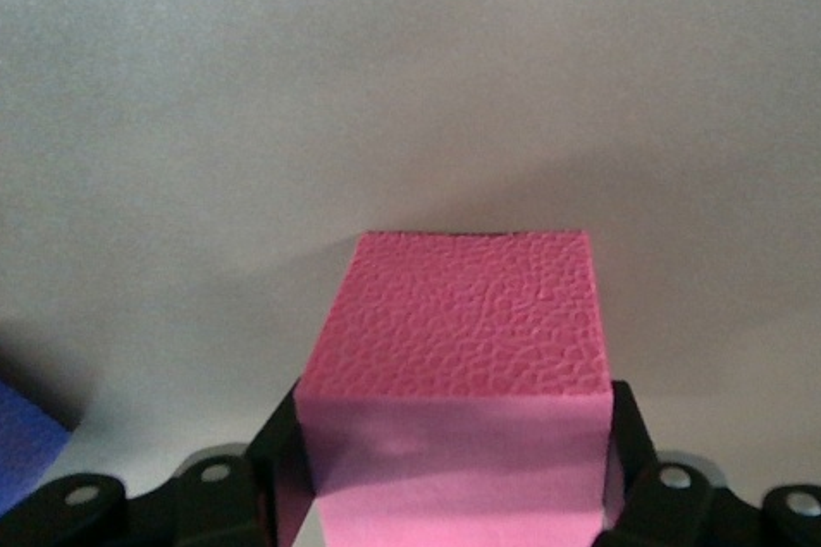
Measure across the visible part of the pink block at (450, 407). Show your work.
Real size ≈ 5.8 cm
Opposite edges: (298, 407), (610, 407)
Size in the image = 610 - 298 = 312 px
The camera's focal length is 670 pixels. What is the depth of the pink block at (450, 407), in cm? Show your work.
Depth = focal length × real size / size in the image = 670 × 5.8 / 312 = 12.5 cm
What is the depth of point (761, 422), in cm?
20.7
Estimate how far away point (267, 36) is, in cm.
15.4
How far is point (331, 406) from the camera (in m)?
0.125
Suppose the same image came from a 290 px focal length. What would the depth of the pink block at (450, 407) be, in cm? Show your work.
Depth = focal length × real size / size in the image = 290 × 5.8 / 312 = 5.4 cm
